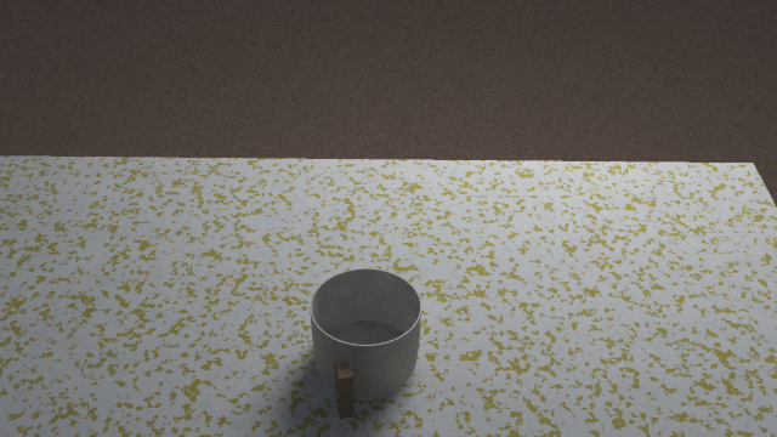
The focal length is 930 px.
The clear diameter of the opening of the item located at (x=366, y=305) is 13.1 cm.
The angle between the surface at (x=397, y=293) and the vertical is 1°.
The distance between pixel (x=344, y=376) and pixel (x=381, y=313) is 17.1 cm.
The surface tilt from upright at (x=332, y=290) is 0°.
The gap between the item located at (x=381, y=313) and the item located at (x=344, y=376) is 0.8 cm.
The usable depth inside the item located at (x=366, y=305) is 8.8 cm.
